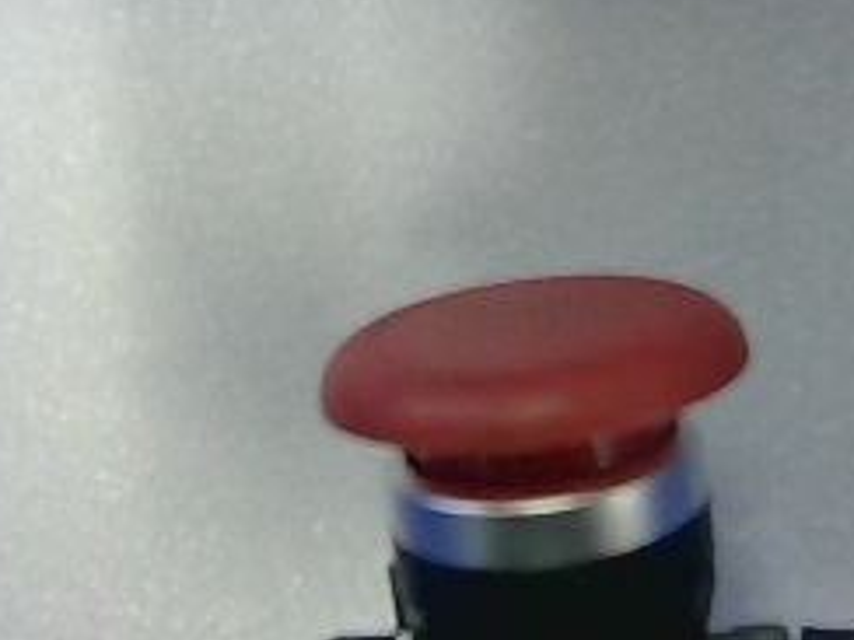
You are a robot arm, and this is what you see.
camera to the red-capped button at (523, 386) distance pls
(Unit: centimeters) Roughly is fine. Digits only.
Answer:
13
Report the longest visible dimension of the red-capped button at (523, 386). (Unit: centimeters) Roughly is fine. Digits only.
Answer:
4
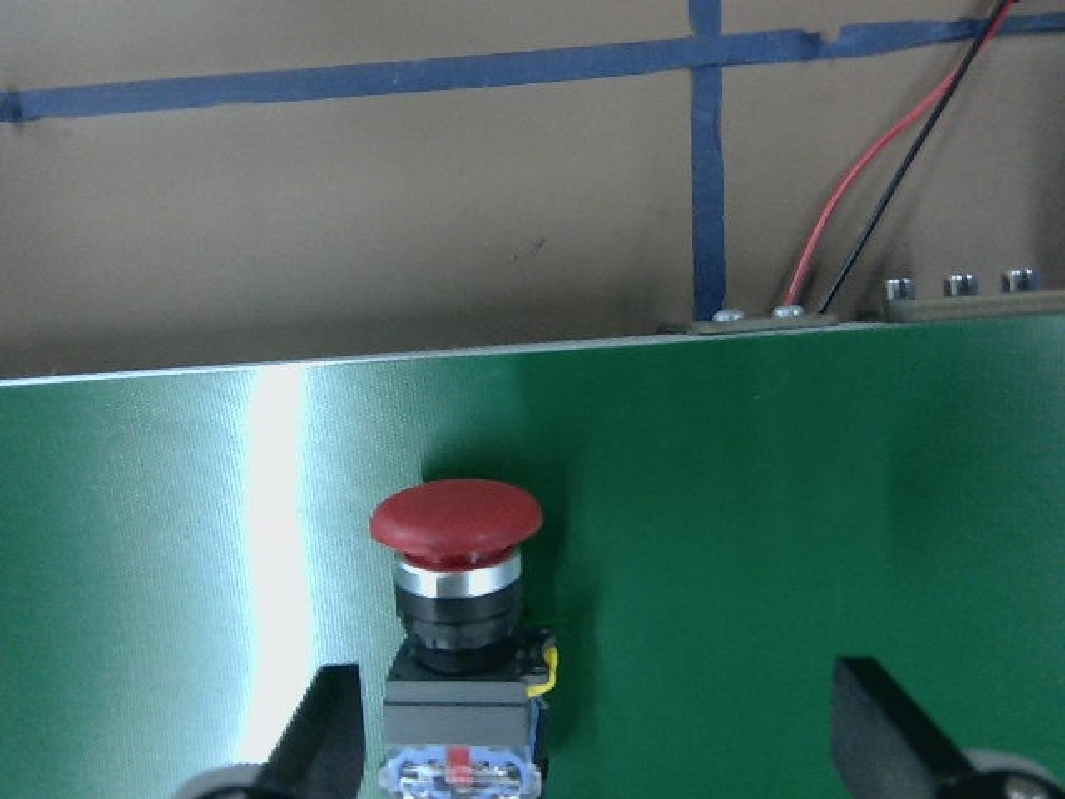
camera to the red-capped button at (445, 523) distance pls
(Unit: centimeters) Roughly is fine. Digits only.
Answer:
17
